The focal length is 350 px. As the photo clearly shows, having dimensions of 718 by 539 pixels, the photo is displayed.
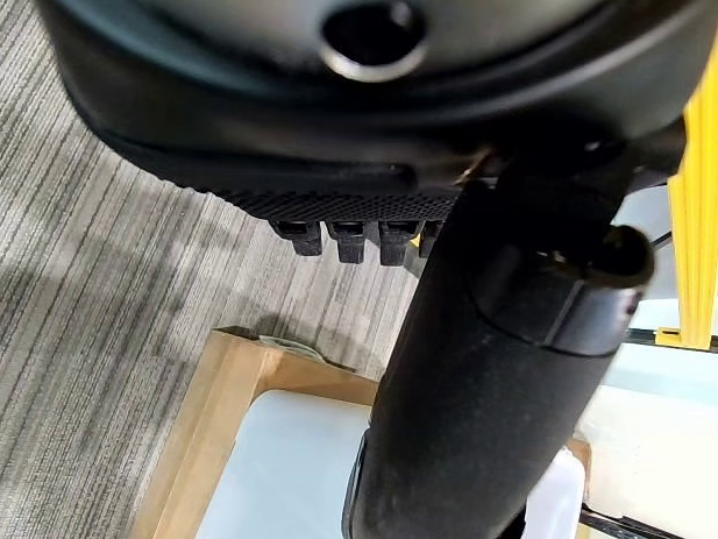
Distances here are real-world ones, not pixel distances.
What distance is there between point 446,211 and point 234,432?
0.433m

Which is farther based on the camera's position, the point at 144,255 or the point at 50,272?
the point at 144,255

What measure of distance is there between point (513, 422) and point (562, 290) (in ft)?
0.097

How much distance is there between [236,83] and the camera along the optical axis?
0.051 metres

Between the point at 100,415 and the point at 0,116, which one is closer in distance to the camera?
the point at 0,116

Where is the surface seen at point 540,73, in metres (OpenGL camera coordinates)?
(0.024, 0.025, -0.046)

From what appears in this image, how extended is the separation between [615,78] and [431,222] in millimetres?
109

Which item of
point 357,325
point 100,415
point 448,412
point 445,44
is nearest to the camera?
point 445,44

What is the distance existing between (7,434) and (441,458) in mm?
552

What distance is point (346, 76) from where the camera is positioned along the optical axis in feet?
0.163

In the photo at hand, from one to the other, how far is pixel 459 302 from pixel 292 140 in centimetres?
4.1

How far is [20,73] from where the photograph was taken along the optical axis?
0.419m

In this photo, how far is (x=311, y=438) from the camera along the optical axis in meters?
0.348

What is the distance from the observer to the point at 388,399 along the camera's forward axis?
8.4 centimetres

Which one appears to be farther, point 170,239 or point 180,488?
point 170,239

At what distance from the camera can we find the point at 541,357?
2.50 inches

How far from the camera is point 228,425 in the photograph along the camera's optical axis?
0.445m

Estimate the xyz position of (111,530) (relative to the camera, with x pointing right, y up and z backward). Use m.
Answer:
(-0.334, -0.352, -0.478)

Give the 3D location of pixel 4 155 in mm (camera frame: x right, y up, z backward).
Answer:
(-390, 125, -410)

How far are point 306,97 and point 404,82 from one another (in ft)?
0.045

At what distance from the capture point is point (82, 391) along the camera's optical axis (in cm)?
45.6

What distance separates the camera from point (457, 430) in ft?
0.239

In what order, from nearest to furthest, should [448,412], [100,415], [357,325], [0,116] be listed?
1. [448,412]
2. [0,116]
3. [100,415]
4. [357,325]
